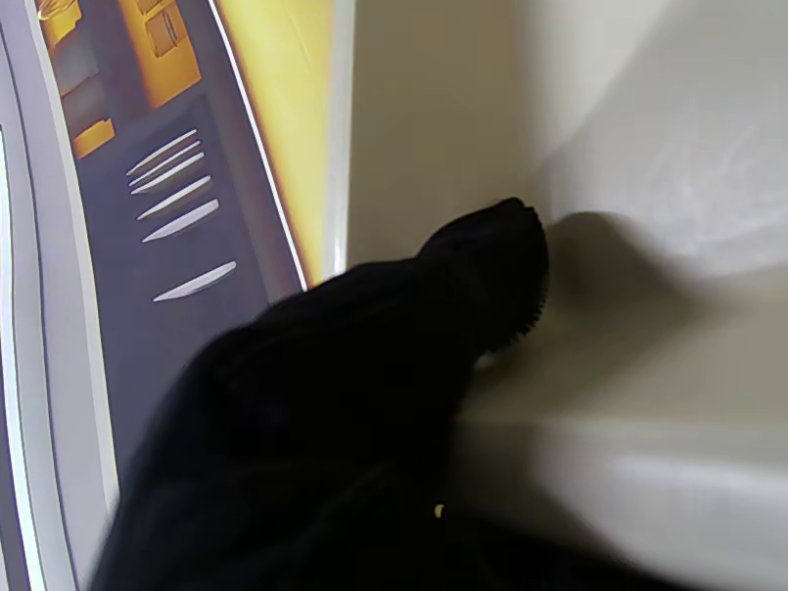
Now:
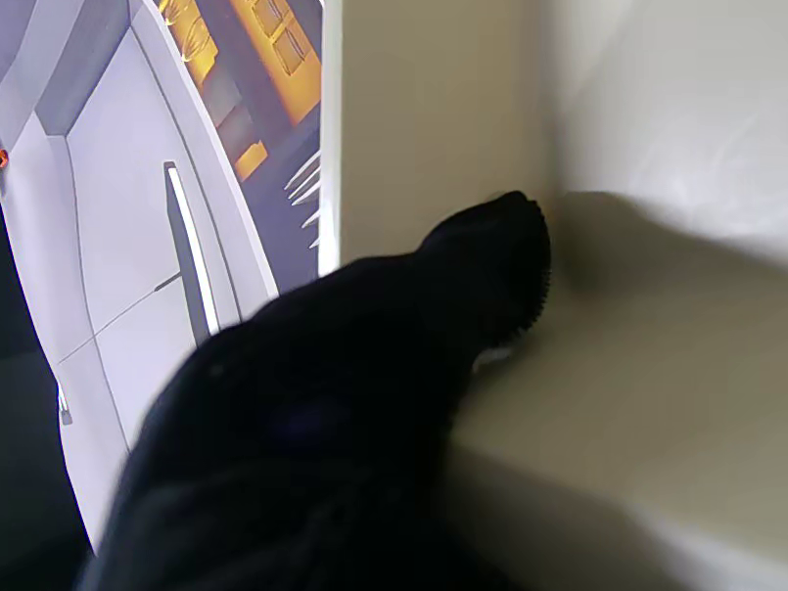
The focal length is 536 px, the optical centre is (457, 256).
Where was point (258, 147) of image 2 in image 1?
[106, 125]
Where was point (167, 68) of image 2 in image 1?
[18, 21]
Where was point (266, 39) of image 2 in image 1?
[139, 16]
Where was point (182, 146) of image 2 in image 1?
[15, 109]
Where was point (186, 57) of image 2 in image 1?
[43, 15]
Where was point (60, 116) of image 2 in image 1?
out of view
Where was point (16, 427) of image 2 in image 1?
out of view
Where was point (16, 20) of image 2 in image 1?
out of view
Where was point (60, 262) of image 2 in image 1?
out of view
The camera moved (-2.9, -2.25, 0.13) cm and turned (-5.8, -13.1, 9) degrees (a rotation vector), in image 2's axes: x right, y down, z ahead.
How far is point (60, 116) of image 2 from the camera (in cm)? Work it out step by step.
Same point in image 1: out of view, so can't triangulate
Depth by eye ≈ 74.9 cm
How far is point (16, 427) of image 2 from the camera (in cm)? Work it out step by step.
Same point in image 1: out of view, so can't triangulate
Depth by eye ≈ 156.8 cm
